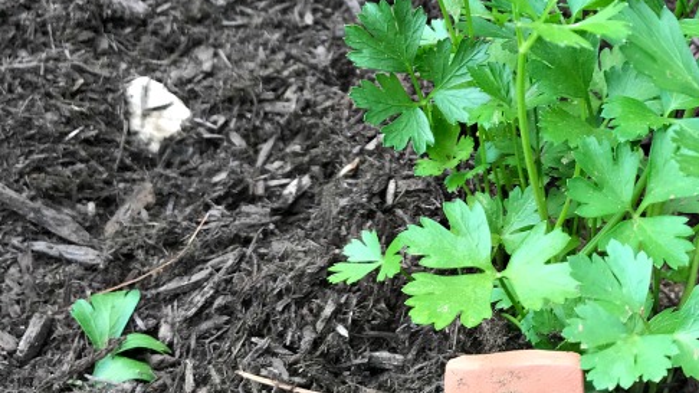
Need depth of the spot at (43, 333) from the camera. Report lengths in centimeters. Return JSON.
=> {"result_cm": 72.4}
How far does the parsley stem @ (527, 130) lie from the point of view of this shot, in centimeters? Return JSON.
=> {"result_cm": 61.0}
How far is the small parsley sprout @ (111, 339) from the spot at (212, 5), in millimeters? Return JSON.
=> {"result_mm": 243}
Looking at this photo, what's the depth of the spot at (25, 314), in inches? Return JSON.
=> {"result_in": 28.8}
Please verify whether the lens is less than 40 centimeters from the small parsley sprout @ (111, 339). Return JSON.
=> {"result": false}
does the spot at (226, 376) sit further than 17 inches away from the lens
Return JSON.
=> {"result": true}
